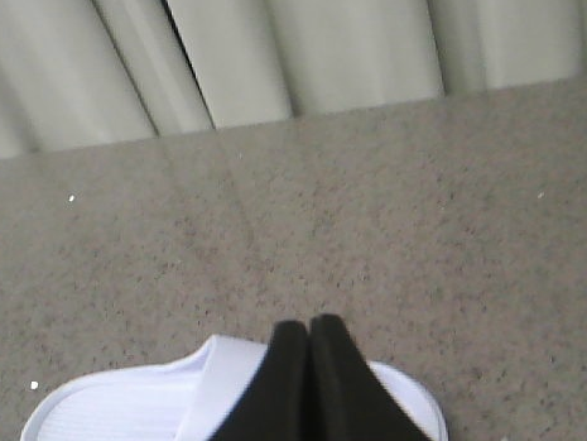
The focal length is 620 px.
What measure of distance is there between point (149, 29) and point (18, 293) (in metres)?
0.30

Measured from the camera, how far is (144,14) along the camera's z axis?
0.65 m

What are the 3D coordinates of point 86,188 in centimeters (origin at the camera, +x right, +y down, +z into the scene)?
(-22.2, -3.4, 67.3)

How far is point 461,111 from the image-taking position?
609 millimetres

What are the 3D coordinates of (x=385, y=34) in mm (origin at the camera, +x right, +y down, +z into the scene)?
(94, -189, 622)

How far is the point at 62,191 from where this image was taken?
68.1cm

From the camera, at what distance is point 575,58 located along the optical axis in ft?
2.01

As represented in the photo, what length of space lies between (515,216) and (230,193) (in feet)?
0.86

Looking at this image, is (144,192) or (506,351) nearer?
(506,351)

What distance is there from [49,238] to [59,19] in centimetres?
24.6

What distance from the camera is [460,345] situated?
37.4cm

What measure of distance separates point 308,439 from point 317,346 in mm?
15

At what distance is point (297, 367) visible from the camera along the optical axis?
0.09 meters

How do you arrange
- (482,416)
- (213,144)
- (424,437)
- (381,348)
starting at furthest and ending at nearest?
(213,144) → (381,348) → (482,416) → (424,437)

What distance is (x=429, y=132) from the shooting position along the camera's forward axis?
0.59 m

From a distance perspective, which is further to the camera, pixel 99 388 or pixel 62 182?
pixel 62 182

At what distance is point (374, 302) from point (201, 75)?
37.6 cm

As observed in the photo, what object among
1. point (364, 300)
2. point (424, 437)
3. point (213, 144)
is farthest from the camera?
point (213, 144)

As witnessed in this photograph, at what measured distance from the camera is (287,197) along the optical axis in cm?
56.0

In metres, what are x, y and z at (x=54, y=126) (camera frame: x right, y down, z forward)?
(-0.298, -0.117, 0.782)

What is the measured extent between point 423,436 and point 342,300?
357mm

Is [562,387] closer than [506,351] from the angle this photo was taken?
Yes

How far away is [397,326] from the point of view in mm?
399
